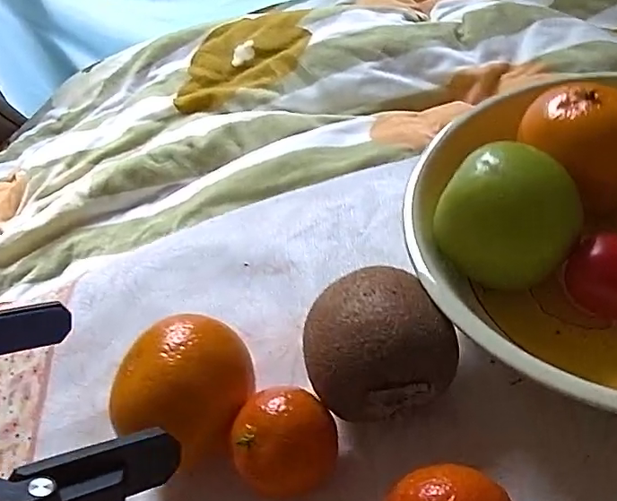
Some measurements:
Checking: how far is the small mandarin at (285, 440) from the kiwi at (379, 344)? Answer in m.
About 0.041 meters apart.
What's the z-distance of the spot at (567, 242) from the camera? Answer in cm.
Its depth is about 17.2 centimeters.
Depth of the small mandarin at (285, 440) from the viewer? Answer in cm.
It's about 16.1 centimeters away.
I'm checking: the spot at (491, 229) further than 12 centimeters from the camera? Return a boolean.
True
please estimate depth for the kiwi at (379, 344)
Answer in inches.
Roughly 6.5 inches from the viewpoint.
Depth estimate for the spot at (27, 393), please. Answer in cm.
The depth is 27.8 centimeters.
